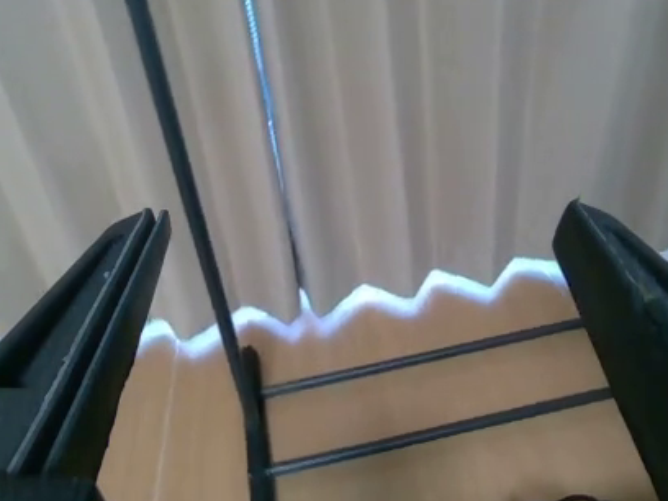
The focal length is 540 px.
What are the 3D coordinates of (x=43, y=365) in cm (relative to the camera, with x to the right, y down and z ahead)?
(-6.8, 2.7, 12.3)

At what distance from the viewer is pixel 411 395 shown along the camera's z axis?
3.168 ft

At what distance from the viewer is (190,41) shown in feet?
2.74

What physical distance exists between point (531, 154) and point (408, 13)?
14.32 inches

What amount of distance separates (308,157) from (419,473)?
0.55m

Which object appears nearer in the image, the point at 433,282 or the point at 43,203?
the point at 43,203

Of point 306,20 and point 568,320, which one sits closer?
point 306,20

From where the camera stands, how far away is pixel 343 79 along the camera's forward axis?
2.937ft

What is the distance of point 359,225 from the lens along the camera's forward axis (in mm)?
1061

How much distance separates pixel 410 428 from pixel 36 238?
2.507 feet

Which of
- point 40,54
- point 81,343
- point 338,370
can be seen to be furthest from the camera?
point 338,370

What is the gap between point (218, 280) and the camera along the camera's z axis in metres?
0.73

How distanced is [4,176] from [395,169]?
685 mm

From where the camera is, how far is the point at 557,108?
3.153 ft

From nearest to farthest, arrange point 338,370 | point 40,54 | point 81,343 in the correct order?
1. point 81,343
2. point 40,54
3. point 338,370

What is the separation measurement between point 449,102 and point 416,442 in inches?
22.79

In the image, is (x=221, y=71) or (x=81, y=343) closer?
(x=81, y=343)

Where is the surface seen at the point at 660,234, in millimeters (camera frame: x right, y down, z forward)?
(676, -33, 1125)

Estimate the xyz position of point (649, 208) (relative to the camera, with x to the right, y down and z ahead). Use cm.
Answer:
(63.1, -8.5, 108.7)

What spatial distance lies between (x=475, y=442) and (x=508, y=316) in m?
0.31

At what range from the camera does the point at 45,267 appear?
3.381 ft

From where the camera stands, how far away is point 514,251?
1.14m

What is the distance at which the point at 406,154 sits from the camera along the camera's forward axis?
0.95 metres
